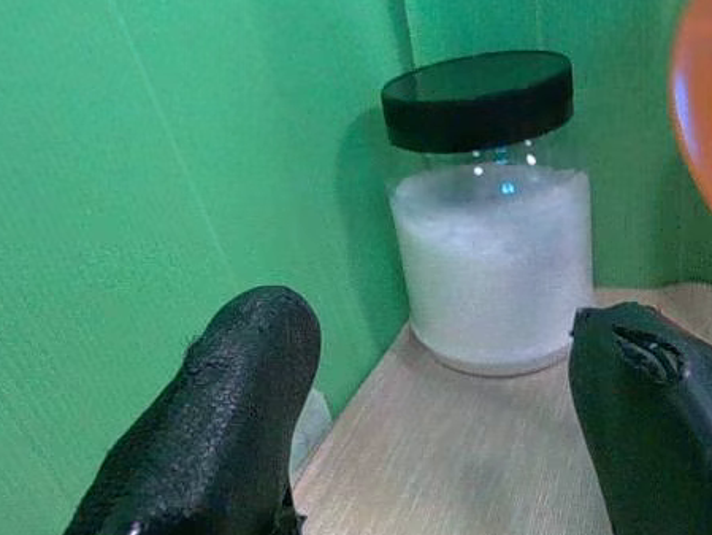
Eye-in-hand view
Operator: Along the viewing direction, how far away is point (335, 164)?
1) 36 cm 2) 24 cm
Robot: 1)
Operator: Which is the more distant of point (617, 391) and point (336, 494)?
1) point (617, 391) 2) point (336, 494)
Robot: 2)
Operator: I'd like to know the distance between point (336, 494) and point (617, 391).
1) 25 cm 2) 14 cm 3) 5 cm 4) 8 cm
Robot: 1)
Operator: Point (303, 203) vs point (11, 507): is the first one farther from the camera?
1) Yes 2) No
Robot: 1)
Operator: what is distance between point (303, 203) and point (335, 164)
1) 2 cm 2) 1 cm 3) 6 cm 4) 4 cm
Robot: 4)
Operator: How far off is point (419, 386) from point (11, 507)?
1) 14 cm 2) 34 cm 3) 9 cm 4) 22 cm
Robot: 4)
